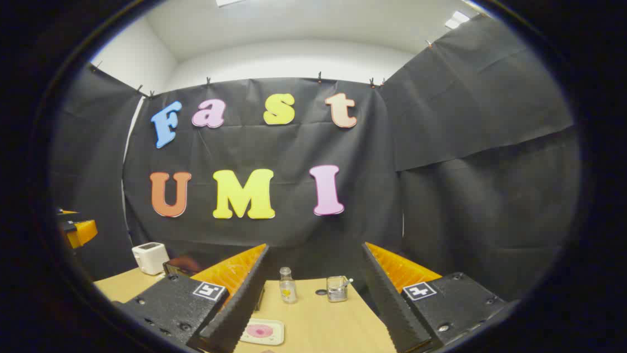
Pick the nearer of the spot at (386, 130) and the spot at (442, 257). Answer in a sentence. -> It looks like the spot at (442, 257) is nearer.
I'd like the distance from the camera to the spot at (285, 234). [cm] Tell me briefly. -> 87.6 centimeters.
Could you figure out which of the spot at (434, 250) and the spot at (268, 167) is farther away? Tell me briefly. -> The spot at (268, 167).
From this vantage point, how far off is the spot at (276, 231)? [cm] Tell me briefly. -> Looks like 87.4 centimeters.
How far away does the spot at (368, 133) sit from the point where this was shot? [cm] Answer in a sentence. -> I'd say 99.7 centimeters.
